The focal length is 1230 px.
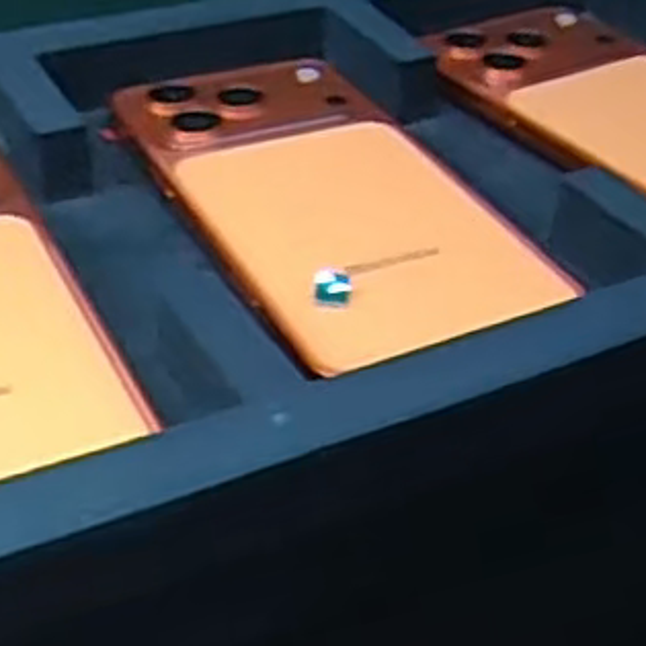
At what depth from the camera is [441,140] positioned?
1.301 feet

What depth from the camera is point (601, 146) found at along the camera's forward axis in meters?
0.37

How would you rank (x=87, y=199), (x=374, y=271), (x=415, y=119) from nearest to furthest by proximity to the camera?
(x=374, y=271) < (x=87, y=199) < (x=415, y=119)

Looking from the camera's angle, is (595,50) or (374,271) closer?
(374,271)

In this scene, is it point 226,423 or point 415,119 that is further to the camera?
point 415,119

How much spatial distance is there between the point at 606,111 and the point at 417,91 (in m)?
0.06

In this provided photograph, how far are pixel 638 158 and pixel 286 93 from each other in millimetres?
111

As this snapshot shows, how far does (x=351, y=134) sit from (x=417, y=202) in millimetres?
43

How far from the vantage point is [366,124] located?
37.6cm

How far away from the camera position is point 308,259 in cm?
31.3

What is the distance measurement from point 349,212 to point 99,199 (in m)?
0.07

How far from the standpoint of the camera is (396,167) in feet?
1.17

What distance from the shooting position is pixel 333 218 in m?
0.33

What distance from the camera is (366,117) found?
14.99 inches

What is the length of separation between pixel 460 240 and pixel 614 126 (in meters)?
0.09

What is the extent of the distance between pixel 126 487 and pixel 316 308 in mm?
83

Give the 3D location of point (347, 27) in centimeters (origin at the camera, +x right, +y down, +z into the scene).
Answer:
(0.8, -9.7, 40.9)

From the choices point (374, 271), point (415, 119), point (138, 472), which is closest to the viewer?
point (138, 472)

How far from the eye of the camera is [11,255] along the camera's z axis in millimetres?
312

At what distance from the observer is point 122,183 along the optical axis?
365mm

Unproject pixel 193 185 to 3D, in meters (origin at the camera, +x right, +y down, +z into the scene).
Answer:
(-0.036, -0.038, 0.346)

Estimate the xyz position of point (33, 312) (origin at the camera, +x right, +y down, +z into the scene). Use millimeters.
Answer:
(-67, -2, 293)

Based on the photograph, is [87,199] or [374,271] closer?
[374,271]
